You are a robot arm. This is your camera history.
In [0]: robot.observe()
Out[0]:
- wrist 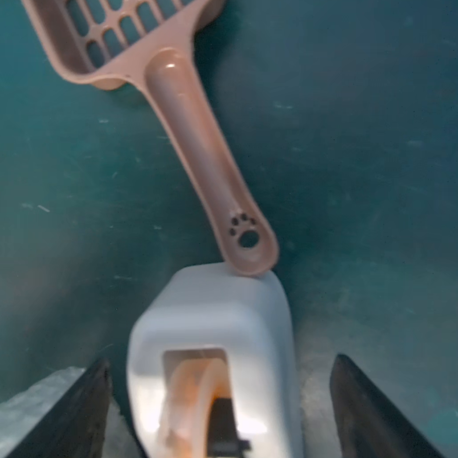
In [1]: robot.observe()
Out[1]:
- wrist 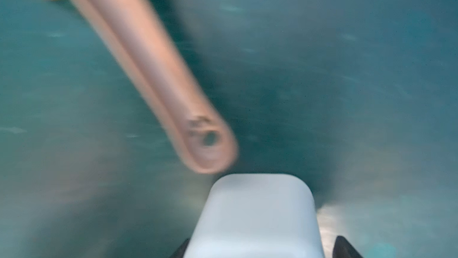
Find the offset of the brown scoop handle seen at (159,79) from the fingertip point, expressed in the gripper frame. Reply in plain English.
4.2 cm to the left, 7.3 cm up and 2.3 cm forward, relative to the hand.
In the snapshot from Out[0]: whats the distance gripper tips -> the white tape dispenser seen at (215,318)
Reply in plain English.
2.0 cm away.
